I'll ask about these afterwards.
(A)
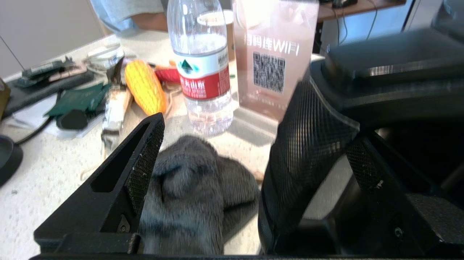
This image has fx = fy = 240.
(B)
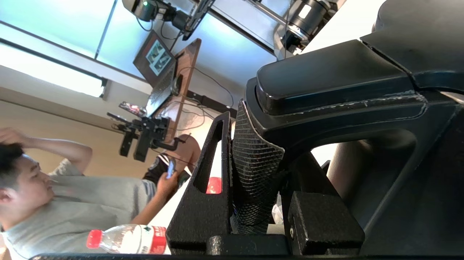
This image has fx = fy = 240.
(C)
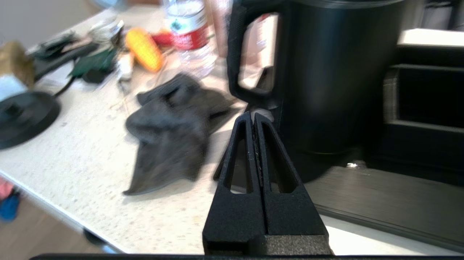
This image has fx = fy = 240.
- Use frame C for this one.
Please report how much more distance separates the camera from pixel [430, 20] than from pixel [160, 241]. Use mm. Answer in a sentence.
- Pixel [430, 20] sits deeper in the scene than pixel [160, 241], by 847mm.
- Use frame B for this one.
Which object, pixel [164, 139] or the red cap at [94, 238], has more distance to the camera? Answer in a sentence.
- Seen from the camera, of pixel [164, 139] and the red cap at [94, 238] the further one is pixel [164, 139].
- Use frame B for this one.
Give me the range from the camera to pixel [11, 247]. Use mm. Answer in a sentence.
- Relative to the camera, pixel [11, 247] sits at a depth of 795mm.
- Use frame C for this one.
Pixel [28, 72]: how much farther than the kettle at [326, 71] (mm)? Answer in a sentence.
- Depth-wise, pixel [28, 72] exceeds the kettle at [326, 71] by 269mm.
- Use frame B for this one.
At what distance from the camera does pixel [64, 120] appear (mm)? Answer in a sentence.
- Relative to the camera, pixel [64, 120] sits at a depth of 2626mm.
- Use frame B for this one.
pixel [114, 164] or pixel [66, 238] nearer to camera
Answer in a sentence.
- Comparing pixel [114, 164] and pixel [66, 238], the smaller distance from the camera belongs to pixel [66, 238].
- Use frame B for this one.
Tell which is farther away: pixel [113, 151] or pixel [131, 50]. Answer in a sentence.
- Comparing pixel [113, 151] with pixel [131, 50], the object at greater depth is pixel [113, 151].
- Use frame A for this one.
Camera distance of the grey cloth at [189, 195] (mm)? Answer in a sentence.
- From the lens, the grey cloth at [189, 195] is about 204mm away.
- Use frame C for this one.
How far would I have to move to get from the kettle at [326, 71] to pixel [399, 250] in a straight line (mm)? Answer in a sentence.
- The straight-line distance between the kettle at [326, 71] and pixel [399, 250] is 188mm.
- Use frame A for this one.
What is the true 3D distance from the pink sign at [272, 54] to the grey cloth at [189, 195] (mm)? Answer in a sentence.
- The 3D distance between the pink sign at [272, 54] and the grey cloth at [189, 195] comes to 179mm.
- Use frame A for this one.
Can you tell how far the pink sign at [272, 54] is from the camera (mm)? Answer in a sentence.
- In camera coordinates, the pink sign at [272, 54] has a depth of 270mm.
